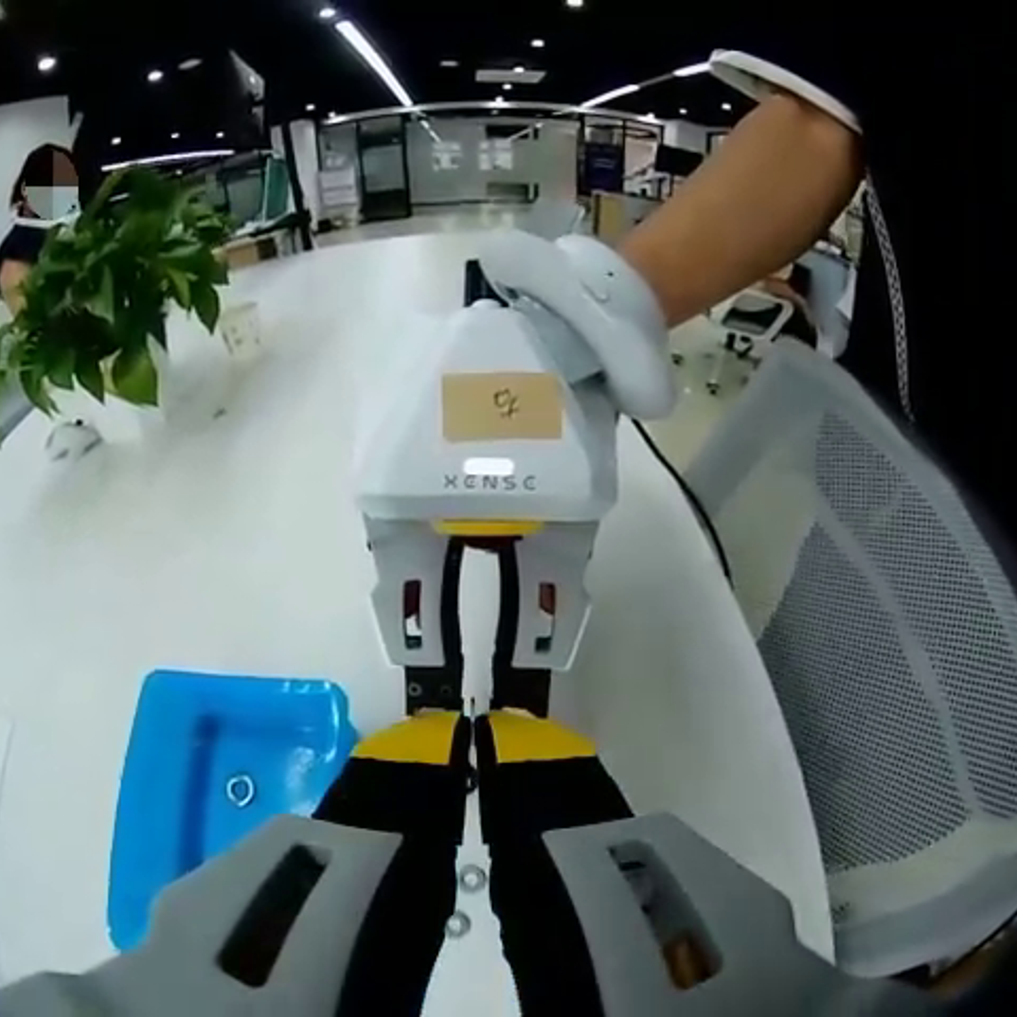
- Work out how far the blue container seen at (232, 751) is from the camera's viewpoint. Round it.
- 8 inches.
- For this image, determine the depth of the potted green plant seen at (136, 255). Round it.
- 12 inches.
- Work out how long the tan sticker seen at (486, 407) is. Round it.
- 1 inch.
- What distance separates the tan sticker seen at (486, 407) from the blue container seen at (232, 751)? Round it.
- 10 inches.
